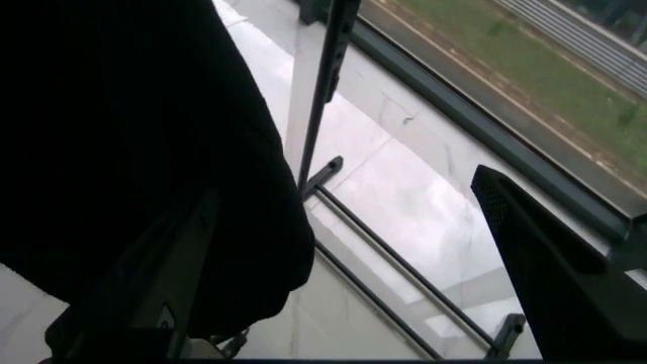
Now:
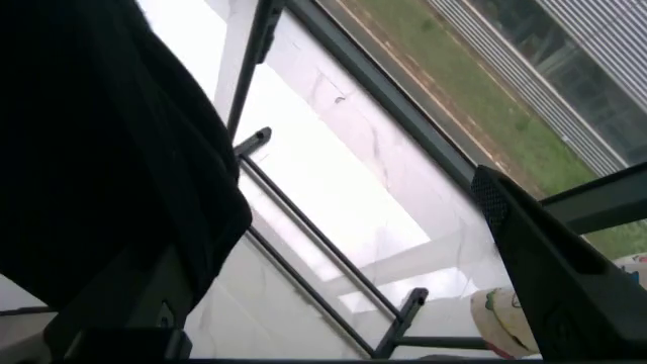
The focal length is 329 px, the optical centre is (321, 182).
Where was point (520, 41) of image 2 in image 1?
[612, 22]
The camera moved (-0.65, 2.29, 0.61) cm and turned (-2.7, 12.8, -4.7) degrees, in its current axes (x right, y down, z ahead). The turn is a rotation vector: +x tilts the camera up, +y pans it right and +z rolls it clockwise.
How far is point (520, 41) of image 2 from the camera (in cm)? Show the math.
Same point in image 1: (612, 22)
Lens distortion: small
With the camera's turn undone = (612, 22) rotated by (2.7, -12.8, 4.7) degrees = (516, 47)
Disparity in y = 47 - 41 = 6 px, too small to triangulate
Estimated depth: about 102.5 cm
